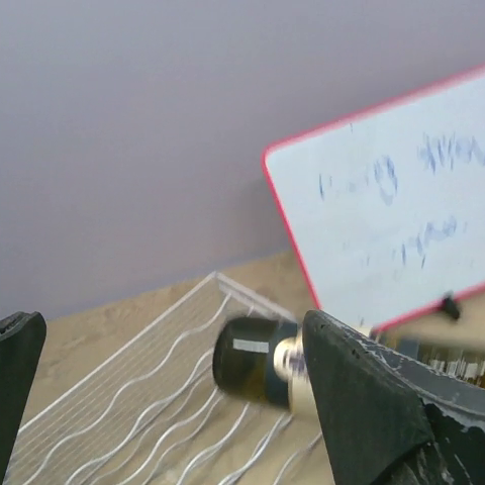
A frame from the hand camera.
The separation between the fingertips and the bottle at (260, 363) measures 19cm.
